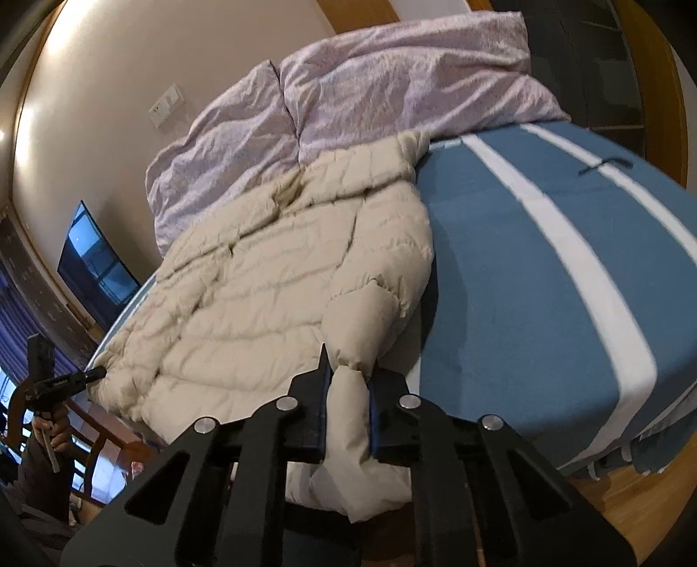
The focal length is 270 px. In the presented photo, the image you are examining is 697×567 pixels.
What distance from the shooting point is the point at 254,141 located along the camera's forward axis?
22.59 inches

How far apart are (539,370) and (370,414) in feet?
0.322

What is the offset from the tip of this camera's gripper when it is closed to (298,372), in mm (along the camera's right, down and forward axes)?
(-30, 16, 20)

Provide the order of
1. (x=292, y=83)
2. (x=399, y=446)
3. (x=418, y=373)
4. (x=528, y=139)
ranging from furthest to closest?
1. (x=292, y=83)
2. (x=528, y=139)
3. (x=418, y=373)
4. (x=399, y=446)

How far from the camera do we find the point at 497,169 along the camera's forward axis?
0.283m

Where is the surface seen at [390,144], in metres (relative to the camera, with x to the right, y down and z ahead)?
(0.062, -0.199, 0.346)

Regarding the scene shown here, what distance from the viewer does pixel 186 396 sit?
167 mm

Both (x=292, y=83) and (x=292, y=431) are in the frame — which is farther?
(x=292, y=83)

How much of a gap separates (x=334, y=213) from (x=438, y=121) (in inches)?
12.67

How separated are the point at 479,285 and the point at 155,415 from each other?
10.76 inches

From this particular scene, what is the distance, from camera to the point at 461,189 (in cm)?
28.1

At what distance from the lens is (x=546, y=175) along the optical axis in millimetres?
231

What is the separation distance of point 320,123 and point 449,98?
0.922ft

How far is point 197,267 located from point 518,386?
0.429 m

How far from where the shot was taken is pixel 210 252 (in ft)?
1.300

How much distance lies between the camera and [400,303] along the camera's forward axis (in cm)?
14.0

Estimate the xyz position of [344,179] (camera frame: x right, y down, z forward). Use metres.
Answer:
(-0.005, -0.135, 0.334)

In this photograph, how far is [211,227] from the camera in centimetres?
45.0

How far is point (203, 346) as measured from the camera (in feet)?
0.677

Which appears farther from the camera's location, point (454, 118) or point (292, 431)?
point (454, 118)

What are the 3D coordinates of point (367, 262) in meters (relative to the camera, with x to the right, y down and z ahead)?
(0.011, -0.012, 0.154)

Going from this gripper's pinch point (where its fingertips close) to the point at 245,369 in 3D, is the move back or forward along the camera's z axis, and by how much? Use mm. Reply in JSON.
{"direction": "forward", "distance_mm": 37}

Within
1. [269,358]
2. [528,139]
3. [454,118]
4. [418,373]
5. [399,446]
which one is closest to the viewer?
[399,446]

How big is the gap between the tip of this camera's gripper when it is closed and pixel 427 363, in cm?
5.0

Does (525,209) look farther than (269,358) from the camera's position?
Yes

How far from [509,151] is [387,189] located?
21.8cm

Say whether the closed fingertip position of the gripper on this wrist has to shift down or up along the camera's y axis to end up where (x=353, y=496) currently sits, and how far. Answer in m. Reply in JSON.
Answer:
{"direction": "down", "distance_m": 0.025}
